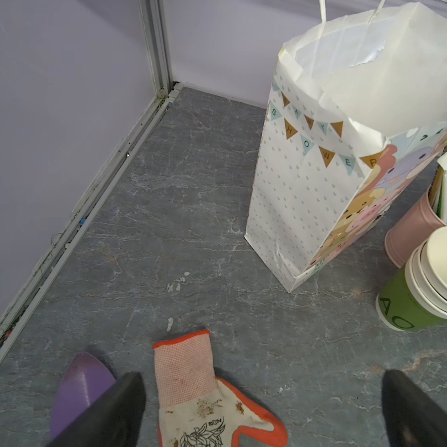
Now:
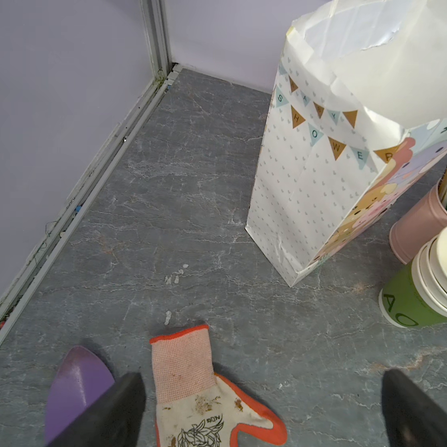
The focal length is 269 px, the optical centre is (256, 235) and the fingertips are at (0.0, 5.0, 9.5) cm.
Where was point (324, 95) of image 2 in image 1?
[313, 108]
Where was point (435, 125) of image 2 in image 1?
[414, 133]
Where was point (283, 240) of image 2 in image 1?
[280, 246]
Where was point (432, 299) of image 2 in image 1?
[425, 300]
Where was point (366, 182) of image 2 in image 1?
[354, 187]
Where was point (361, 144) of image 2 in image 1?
[348, 152]
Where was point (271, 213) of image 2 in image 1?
[269, 221]
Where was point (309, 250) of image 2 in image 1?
[305, 254]
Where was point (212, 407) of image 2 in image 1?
[214, 410]
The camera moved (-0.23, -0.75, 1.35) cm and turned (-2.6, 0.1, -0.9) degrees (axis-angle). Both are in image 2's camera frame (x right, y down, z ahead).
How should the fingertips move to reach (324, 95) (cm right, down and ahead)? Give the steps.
Match in image 1: (313, 108)
Lens distortion: small
Corrected for the turn = (313, 108) rotated by (2.6, -0.1, 0.9) degrees = (316, 94)
Disparity in x = 316 - 324 = -8 px, too small to triangulate
Depth ≈ 17.9 cm
Right of the camera ≈ 4.6 cm
Down from the camera ≈ -8.7 cm
Offset = (right, down, depth) - fingertips = (4.6, -8.7, 17.9) - (0.0, 5.0, 9.5) = (4.6, -13.7, 8.4) cm
Between the fingers? no
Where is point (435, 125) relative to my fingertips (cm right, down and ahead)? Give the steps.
Match in image 1: (414, 133)
Lens distortion: small
Corrected for the turn = (414, 133) rotated by (2.6, -0.1, 0.9) degrees = (418, 121)
Disparity in x = 418 - 435 = -17 px
Pixels from centre = 418 - 256 = 162 px
Depth = (focal length × move right - pixels from centre × move ahead) / disparity = (269 × (-0.23) - 162 × 1.35) / (-17) = (-61.87 - 218.7) / (-17) = -280.57 / (-17) = 16.5 cm
Right of the camera ≈ 11.0 cm
Down from the camera ≈ -6.3 cm
Offset = (right, down, depth) - fingertips = (11.0, -6.3, 16.5) - (0.0, 5.0, 9.5) = (11.0, -11.3, 7.0) cm
Between the fingers? no
